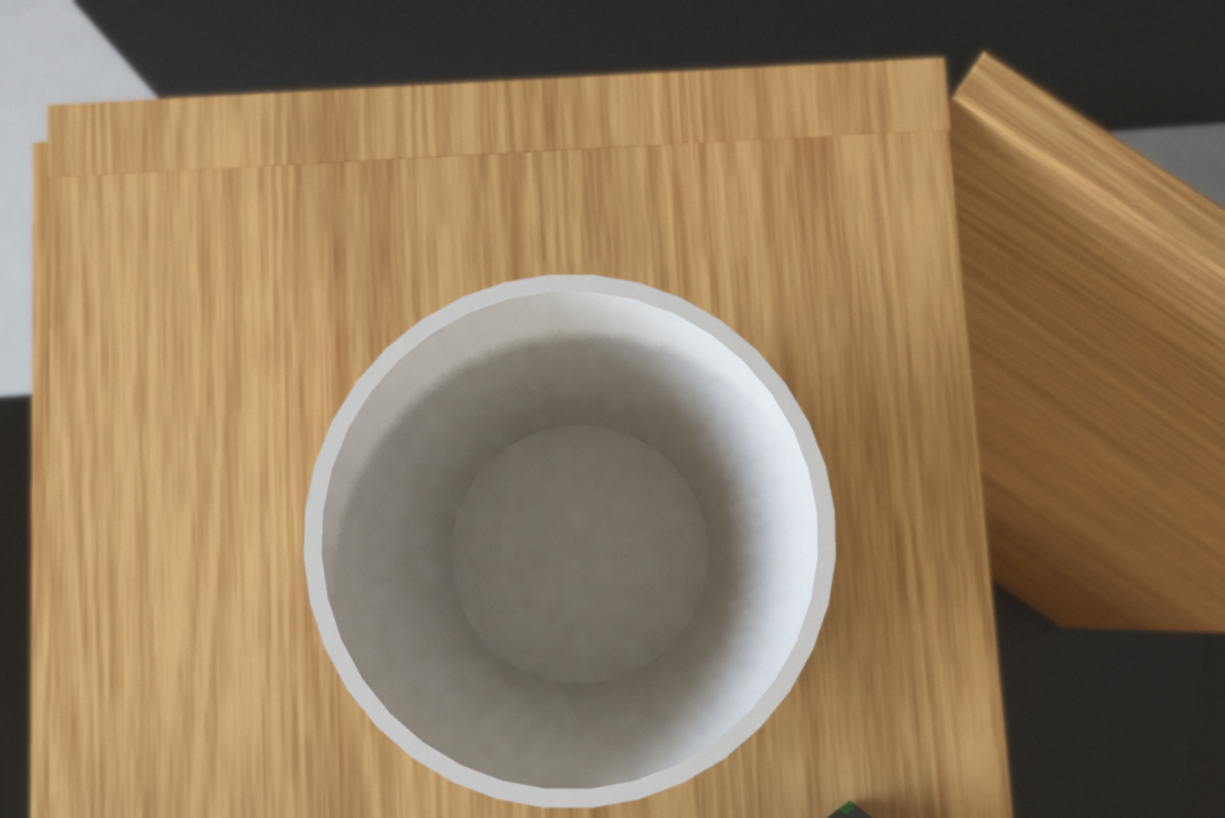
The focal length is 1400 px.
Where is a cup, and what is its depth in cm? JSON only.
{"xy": [569, 541], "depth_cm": 30.9}
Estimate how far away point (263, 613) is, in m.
0.31
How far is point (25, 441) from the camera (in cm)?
83.1
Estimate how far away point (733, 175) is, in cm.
32.5
